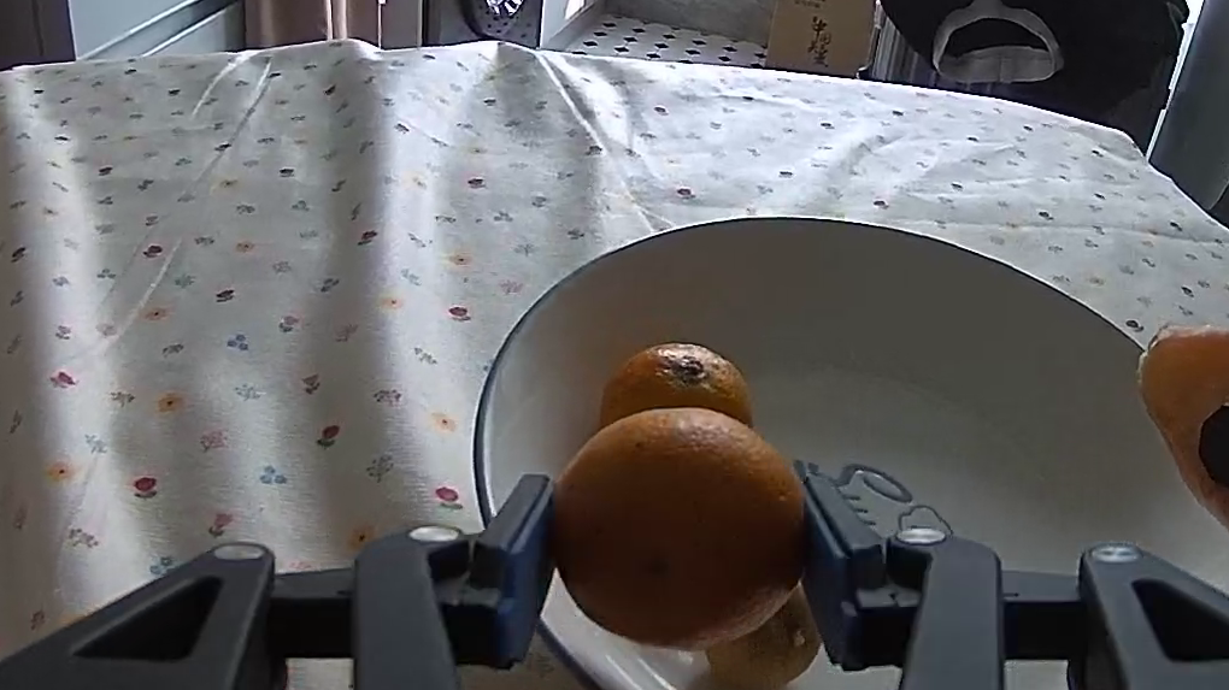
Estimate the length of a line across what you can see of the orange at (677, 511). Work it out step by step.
Real size: about 3.6 cm
Endpoints: (677, 408), (677, 647)
Apparent size = 647 - 408 = 239 px
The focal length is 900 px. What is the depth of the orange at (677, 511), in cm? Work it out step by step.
Depth = focal length * real size / apparent size = 900 * 3.6 / 239 = 13.6 cm
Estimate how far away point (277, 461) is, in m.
0.226
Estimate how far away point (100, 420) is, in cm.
21.9
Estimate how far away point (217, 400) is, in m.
0.238
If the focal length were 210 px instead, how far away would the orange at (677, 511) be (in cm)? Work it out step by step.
Depth = focal length * real size / apparent size = 210 * 3.6 / 239 = 3.2 cm
